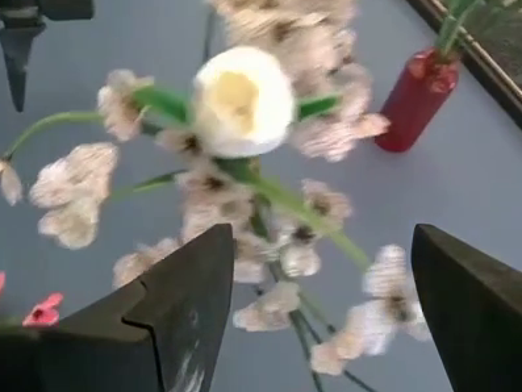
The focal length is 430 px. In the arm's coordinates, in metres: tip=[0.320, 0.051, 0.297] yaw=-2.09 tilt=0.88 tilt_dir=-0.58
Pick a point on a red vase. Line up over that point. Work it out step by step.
Red vase: pixel (416, 99)
Going straight down, the gripper lands at: (270, 368)
Offset right in the image ~ 0.131 m
Offset up in the image ~ 0.229 m
Image right, in the arm's axes = (cos(yaw), sin(yaw)) = (cos(-2.09), sin(-2.09)) = (-0.496, -0.868)
Image up, in the arm's axes = (-sin(yaw), cos(yaw)) = (0.868, -0.496)
Move = offset right * image right + offset up * image up = 0.131 * (-0.496, -0.868) + 0.229 * (0.868, -0.496) = (0.134, -0.227) m
New position = tip + move = (0.320, 0.051) + (0.134, -0.227) = (0.454, -0.176) m
Distance to move = sqrt(0.134**2 + (-0.227)**2) = 0.264 m
Lined up already (within 0.02 m)? 0.264 >= 0.02, so no
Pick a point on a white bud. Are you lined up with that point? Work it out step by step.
White bud: pixel (241, 99)
Going straight down, the gripper lands at: (270, 368)
Offset right in the image ~ -0.024 m
Offset up in the image ~ 0.042 m
Image right, in the arm's axes = (cos(yaw), sin(yaw)) = (cos(-2.09), sin(-2.09)) = (-0.496, -0.868)
Image up, in the arm's axes = (-sin(yaw), cos(yaw)) = (0.868, -0.496)
Move = offset right * image right + offset up * image up = -0.024 * (-0.496, -0.868) + 0.042 * (0.868, -0.496) = (0.048, 0.000) m
New position = tip + move = (0.320, 0.051) + (0.048, 0.000) = (0.368, 0.051) m
Distance to move = sqrt(0.048**2 + 0.000**2) = 0.048 m
Lined up (within 0.02 m)? 0.048 >= 0.02, so no
